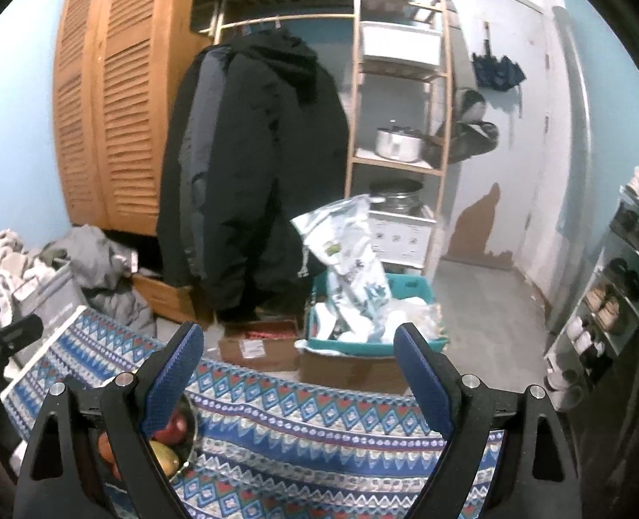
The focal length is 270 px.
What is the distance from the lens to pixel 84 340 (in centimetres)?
43.8

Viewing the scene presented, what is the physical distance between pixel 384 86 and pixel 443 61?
303 millimetres

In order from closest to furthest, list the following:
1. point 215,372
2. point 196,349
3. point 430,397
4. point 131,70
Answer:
point 430,397
point 196,349
point 215,372
point 131,70

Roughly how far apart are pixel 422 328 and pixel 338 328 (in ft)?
0.711

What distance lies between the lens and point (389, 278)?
2.608 feet

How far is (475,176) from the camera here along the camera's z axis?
1362 mm

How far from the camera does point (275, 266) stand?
2.397 ft

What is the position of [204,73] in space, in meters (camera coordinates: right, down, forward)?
(-0.285, -0.479, 0.510)

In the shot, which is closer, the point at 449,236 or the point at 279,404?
the point at 279,404

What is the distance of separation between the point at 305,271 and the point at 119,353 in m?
0.481

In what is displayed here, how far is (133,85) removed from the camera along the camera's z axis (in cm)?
51.9

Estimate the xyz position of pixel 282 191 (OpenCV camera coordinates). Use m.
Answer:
(-0.088, -0.164, 0.617)

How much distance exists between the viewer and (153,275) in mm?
946

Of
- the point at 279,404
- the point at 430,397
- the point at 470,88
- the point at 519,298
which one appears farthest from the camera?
the point at 519,298

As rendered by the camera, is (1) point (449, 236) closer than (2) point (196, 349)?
No

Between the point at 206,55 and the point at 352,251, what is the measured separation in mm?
667

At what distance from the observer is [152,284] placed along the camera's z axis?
0.903 metres

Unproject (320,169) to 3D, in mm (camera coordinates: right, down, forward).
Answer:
(4, -239, 681)

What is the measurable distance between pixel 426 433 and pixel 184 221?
730 mm

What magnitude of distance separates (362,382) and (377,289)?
25.9 cm

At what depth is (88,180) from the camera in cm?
70.7

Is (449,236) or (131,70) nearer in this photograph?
(131,70)

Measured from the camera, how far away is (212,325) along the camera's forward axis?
102.1 cm
